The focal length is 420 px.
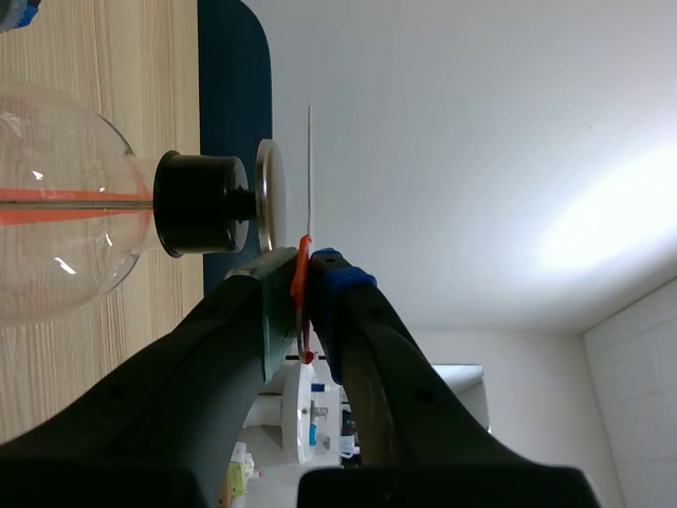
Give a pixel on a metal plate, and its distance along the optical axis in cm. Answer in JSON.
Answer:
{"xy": [270, 195], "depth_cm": 13.5}

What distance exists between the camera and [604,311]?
2279 millimetres

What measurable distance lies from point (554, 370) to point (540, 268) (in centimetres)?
99.9

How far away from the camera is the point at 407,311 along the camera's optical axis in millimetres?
2336

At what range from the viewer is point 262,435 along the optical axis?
227.0 cm

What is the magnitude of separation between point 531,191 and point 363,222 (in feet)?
1.954

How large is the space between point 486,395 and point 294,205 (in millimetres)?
1746

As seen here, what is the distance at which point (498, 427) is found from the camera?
2.378 m

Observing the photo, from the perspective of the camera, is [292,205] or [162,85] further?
[292,205]

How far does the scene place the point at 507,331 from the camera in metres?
2.589

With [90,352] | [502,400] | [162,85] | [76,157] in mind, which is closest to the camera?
[76,157]

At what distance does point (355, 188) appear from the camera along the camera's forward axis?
4.566ft

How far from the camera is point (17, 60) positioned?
8.75 inches

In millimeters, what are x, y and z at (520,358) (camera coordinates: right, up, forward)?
(1091, -660, 2545)

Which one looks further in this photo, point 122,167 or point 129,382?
point 122,167

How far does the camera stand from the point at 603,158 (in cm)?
124.6

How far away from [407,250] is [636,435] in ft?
5.265

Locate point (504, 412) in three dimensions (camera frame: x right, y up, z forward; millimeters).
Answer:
(937, -944, 2412)

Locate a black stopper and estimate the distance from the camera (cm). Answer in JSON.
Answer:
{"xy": [195, 204], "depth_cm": 13.9}
